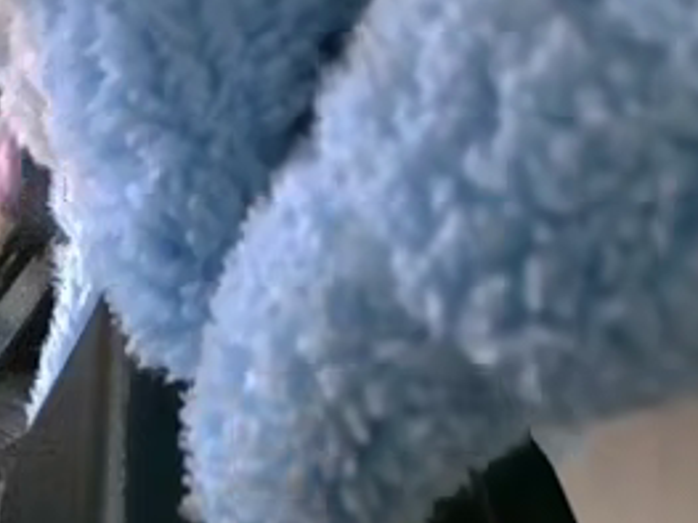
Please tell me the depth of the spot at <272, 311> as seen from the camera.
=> About 2.2 in.
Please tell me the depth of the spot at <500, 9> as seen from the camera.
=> About 2.2 in.
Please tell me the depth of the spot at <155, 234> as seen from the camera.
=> About 2.4 in.
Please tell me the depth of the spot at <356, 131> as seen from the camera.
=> About 2.2 in.
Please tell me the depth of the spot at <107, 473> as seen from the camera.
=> About 2.4 in.
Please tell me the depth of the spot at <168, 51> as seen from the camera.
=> About 2.3 in.
